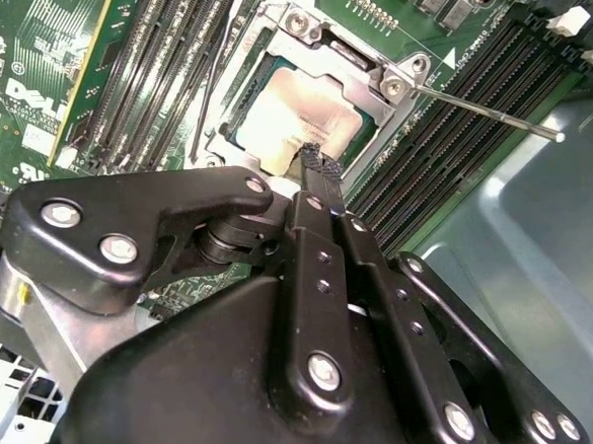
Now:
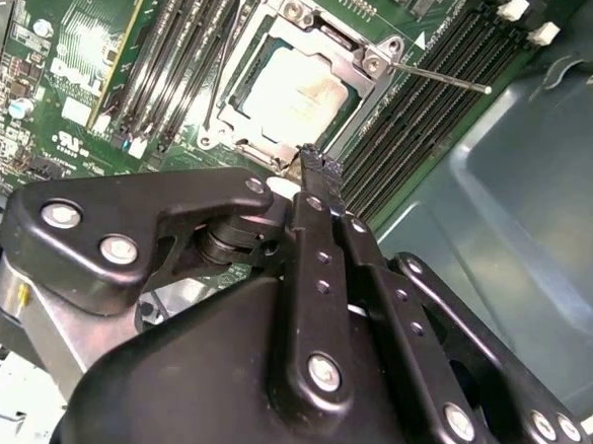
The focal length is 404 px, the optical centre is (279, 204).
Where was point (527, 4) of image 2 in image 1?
[588, 16]
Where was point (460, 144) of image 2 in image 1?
[492, 177]
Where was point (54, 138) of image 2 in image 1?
[15, 170]
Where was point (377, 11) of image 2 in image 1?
[399, 23]
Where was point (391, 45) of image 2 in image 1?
[415, 63]
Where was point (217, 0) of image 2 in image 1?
[203, 10]
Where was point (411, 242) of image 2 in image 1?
hidden
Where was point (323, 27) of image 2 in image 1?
[334, 43]
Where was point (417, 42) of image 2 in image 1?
[445, 60]
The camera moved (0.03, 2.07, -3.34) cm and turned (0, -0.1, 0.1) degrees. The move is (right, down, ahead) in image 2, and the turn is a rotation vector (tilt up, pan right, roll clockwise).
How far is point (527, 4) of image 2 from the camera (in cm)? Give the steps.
In image 1: (588, 16)
Lens distortion: small
Corrected for the turn = (588, 16) rotated by (0, 0.1, -0.1) degrees = (589, 15)
Parallax in x = 589 − 527 = 62 px
Pixels from centre = 589 − 279 = 310 px
Depth = (focal length × move right − pixels from centre × move ahead) / parallax = (404 × 0.03 − 310 × (-3.34)) / 62 = (12.12 − (-1035.4)) / 62 = 1047.52 / 62 = 16.9 cm
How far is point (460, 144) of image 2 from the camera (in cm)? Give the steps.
In image 1: (492, 177)
Lens distortion: small
Corrected for the turn = (492, 177) rotated by (0, 0.1, -0.1) degrees = (493, 177)
Parallax in x = 493 − 460 = 33 px
Pixels from centre = 493 − 279 = 214 px
Depth = (focal length × move right − pixels from centre × move ahead) / parallax = (404 × 0.03 − 214 × (-3.34)) / 33 = (12.12 − (-714.76)) / 33 = 726.88 / 33 = 22.0 cm
